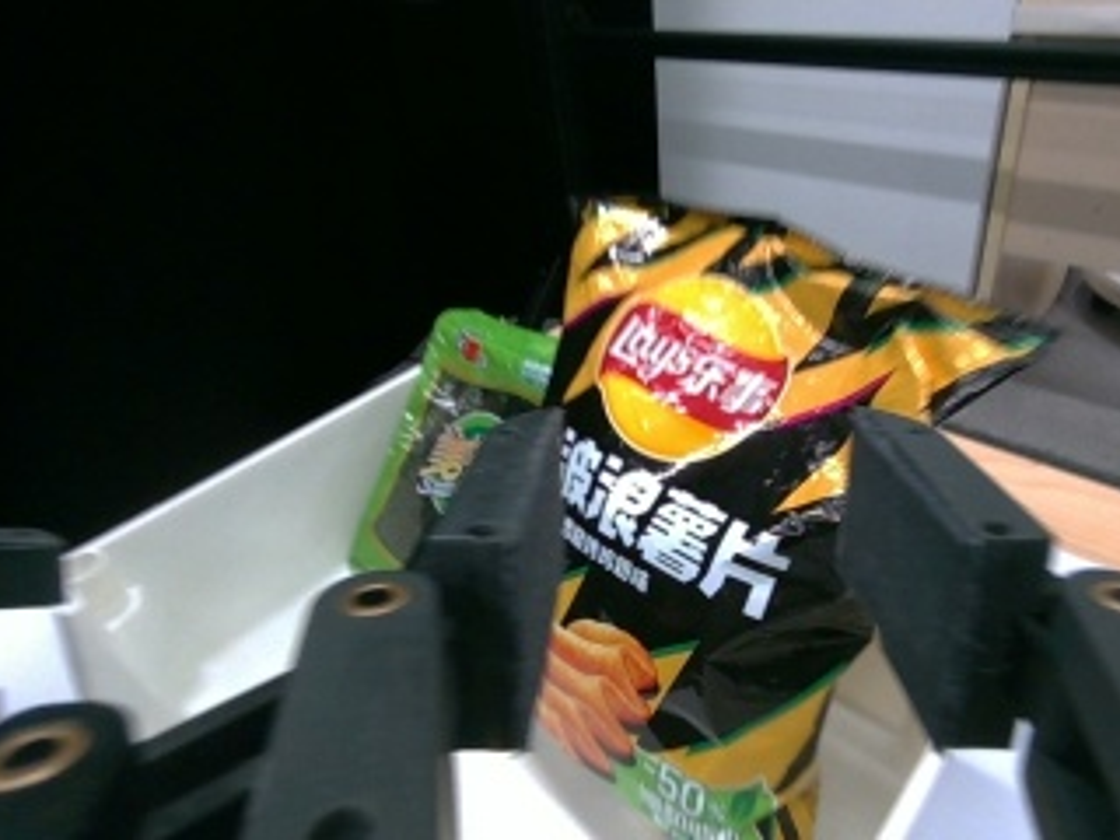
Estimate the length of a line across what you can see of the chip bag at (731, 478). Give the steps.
Actual size ≈ 17.8 cm
Edges: (608, 780), (825, 249)
Apparent size = √((825 - 608)² + (780 - 249)²) = 574 px
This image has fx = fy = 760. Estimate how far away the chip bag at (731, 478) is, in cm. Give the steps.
Distance from the camera = focal length · actual size / apparent size = 760 · 17.8 / 574 = 23.6 cm
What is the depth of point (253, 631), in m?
0.352
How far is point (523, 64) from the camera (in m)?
1.405
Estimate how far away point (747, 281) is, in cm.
23.0
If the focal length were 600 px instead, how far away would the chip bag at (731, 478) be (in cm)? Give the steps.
Distance from the camera = focal length · actual size / apparent size = 600 · 17.8 / 574 = 18.6 cm
